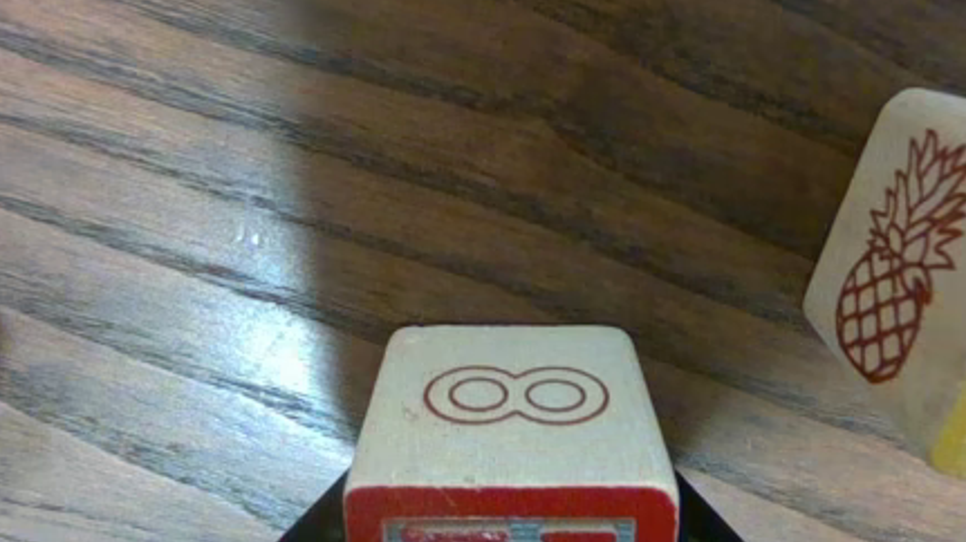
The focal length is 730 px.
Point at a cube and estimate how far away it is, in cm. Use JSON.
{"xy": [512, 496], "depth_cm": 6.6}
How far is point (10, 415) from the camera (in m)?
0.099
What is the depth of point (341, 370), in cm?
9.5
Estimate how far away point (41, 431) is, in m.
0.100
